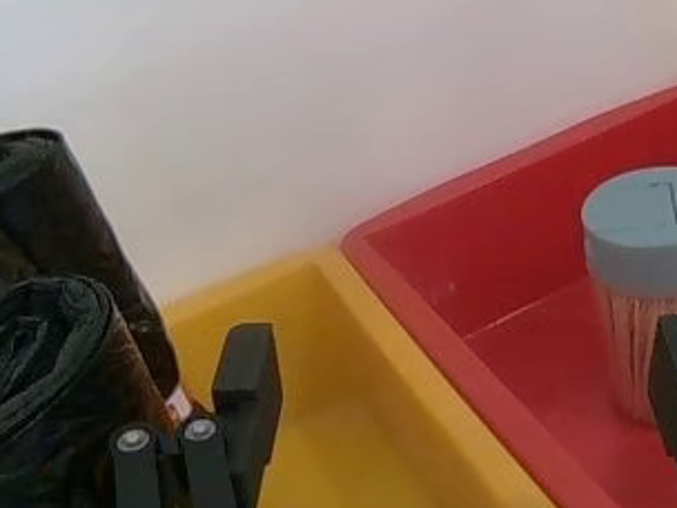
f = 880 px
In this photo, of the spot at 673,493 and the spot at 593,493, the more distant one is the spot at 673,493.
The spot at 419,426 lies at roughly 0.281 m from the camera.
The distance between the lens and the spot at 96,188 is 0.325 m.
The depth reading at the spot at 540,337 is 0.381 m.
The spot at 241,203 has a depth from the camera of 0.348 m.
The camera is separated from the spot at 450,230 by 0.370 m.
